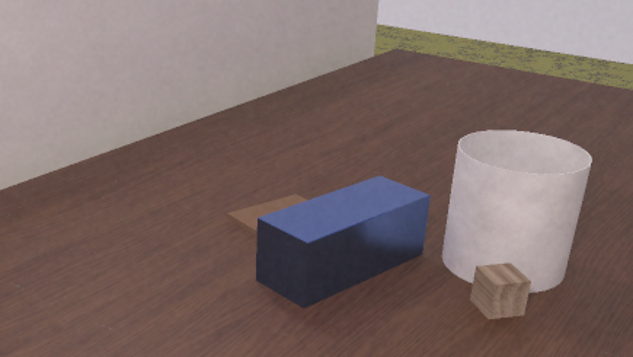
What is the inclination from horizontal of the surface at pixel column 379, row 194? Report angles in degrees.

0 deg

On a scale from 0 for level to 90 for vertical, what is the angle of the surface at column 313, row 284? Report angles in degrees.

90 deg

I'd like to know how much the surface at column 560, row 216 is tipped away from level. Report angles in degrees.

89 deg

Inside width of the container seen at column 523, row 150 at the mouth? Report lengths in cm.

12.8cm

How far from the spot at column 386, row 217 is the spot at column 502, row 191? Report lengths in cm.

11.5cm

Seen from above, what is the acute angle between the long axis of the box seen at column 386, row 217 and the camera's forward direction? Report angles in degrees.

44 deg

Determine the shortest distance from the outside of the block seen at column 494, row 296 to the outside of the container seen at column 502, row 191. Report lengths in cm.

0.8cm

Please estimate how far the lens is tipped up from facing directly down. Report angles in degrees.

68 deg

